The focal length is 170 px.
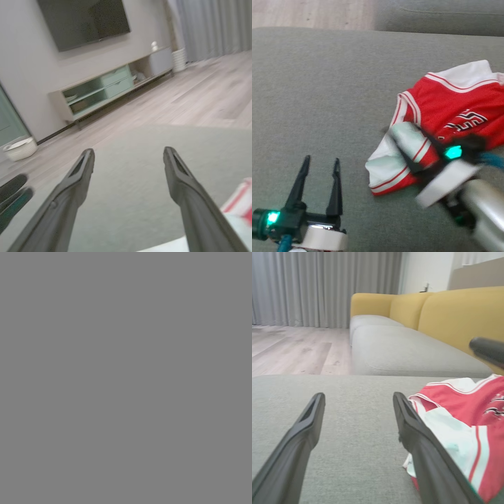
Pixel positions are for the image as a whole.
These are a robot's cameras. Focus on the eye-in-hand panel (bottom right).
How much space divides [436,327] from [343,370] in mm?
797

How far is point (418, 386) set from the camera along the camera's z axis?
0.410 metres

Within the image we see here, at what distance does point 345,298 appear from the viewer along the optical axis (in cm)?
337.2

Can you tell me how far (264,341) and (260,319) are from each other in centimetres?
155.8

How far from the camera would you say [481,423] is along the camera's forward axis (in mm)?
257

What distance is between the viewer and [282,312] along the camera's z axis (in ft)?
10.689

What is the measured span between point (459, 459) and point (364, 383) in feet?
0.841

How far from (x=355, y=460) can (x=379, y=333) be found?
1036mm

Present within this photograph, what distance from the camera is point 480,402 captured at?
28.6 cm

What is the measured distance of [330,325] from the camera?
11.549 feet

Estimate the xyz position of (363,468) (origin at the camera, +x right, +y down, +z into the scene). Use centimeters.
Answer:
(-1.7, 10.7, 19.6)

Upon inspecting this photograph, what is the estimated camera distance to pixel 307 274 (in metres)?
3.095

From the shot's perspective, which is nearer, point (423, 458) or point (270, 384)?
point (423, 458)

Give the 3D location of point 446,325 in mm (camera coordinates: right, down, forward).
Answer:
(451, -346, 1193)

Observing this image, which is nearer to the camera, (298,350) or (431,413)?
(431,413)

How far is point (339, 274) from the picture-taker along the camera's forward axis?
10.461 ft

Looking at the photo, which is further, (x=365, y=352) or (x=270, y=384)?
(x=365, y=352)
